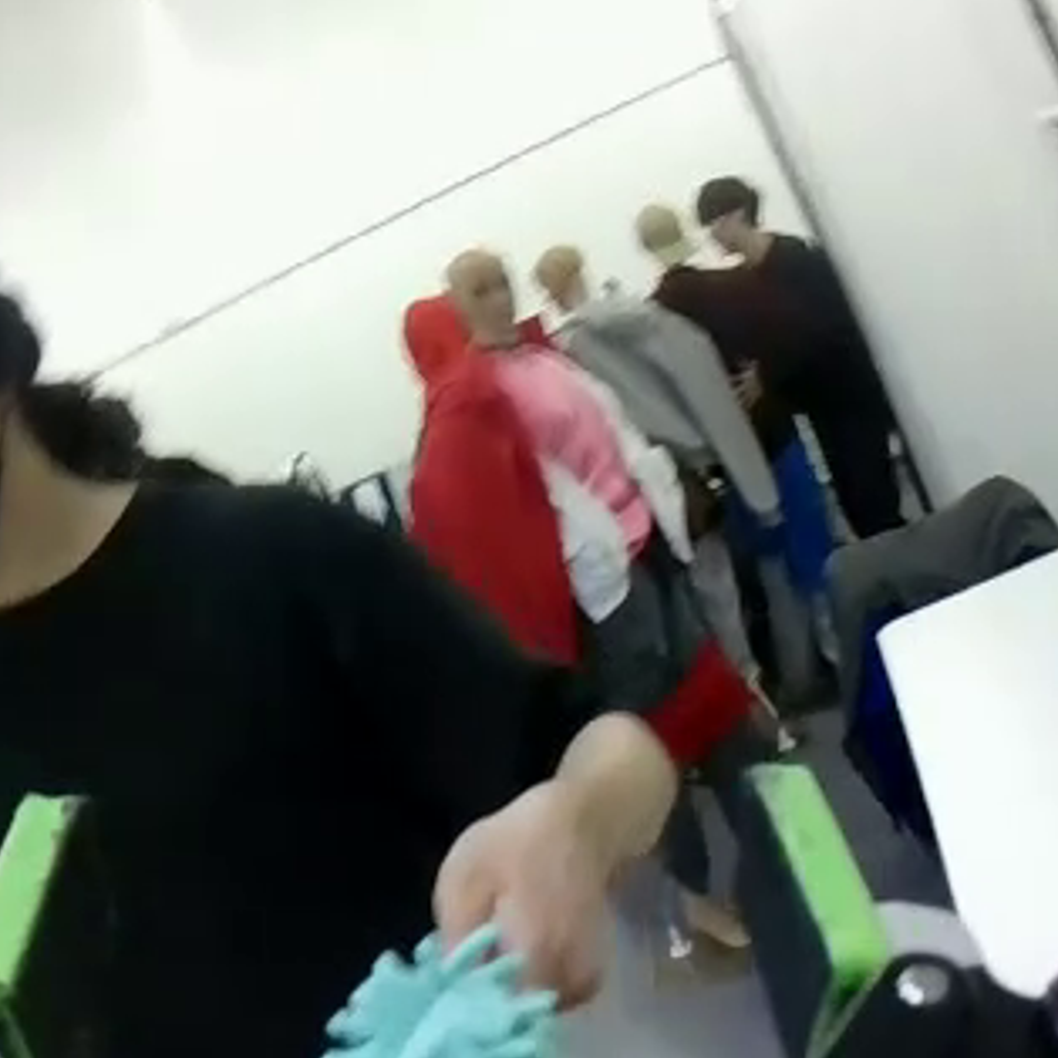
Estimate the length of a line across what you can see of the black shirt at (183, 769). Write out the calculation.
Actual size ≈ 34.2 cm
Endpoints: (0, 610), (390, 948)
Apparent size = √((390 - 0)² + (948 - 610)²) = 516 px
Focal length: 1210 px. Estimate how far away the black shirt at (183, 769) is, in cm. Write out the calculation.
Distance from the camera = focal length · actual size / apparent size = 1210 · 34.2 / 516 = 80.2 cm
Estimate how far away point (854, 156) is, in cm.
339.7
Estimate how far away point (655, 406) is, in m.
3.260
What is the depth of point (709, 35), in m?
5.575
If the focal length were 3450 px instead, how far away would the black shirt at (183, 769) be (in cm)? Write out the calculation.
Distance from the camera = focal length · actual size / apparent size = 3450 · 34.2 / 516 = 228.7 cm
